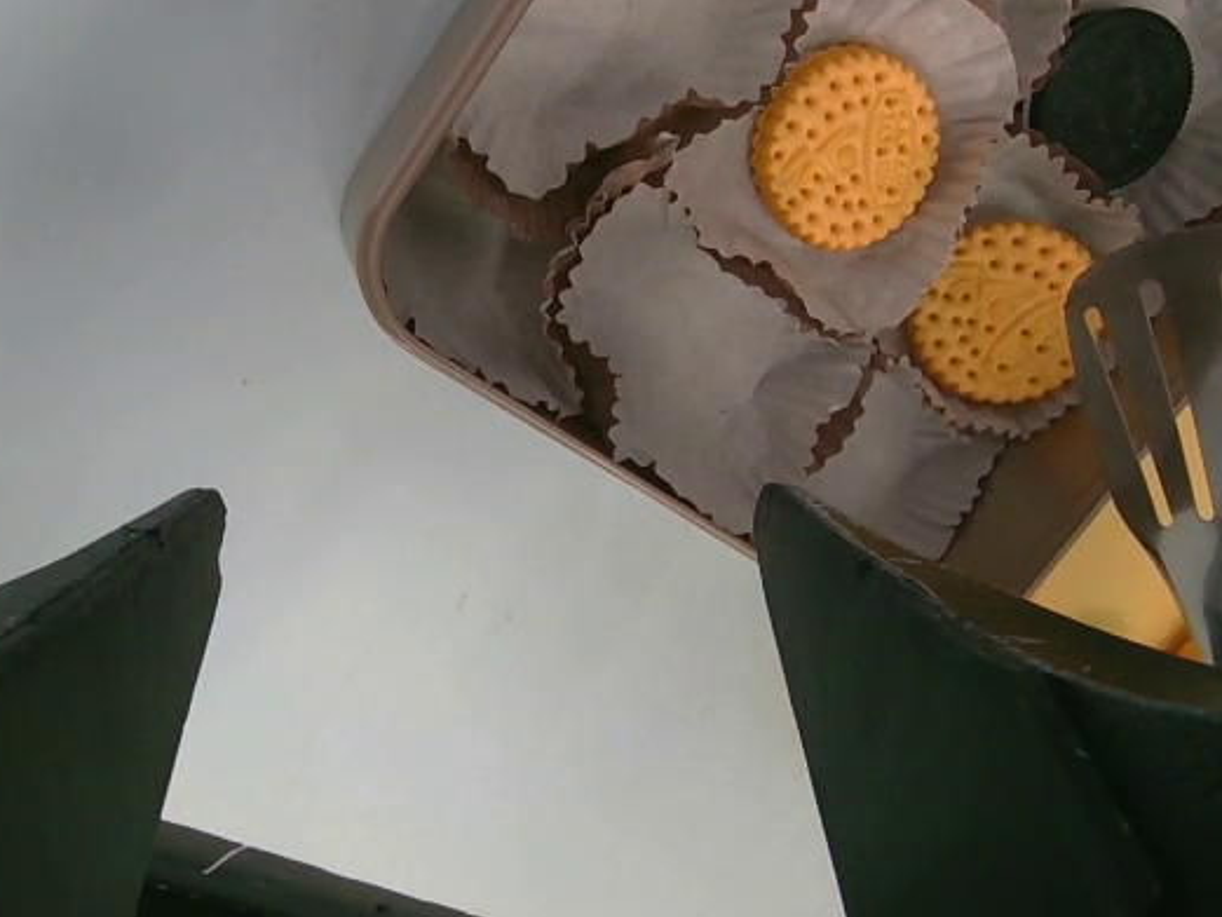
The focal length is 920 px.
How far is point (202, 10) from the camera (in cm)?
19.6
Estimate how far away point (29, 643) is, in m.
0.09
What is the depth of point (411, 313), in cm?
19.8
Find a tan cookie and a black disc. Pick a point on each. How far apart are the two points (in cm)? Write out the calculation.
Tan cookie: pixel (847, 132), depth ~ 22.2 cm
Black disc: pixel (1112, 104), depth ~ 23.4 cm
Gap across the image ~ 7.4 cm
Depth gap = 23.4 - 22.2 = 1.2 cm
Straight-line distance = sqrt(gap across the image**2 + depth gap**2) = sqrt(7.4**2 + 1.2**2) = 7.5 cm
